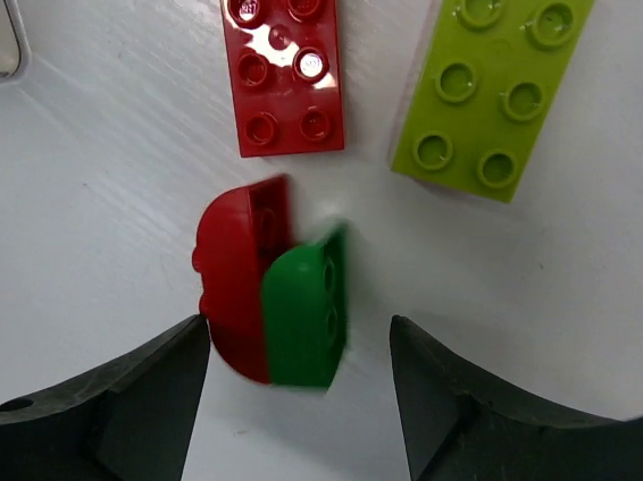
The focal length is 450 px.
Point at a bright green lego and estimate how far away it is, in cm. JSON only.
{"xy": [501, 53], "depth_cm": 10.1}
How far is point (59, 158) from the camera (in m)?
0.16
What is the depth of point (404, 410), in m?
0.12
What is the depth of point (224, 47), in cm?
14.2
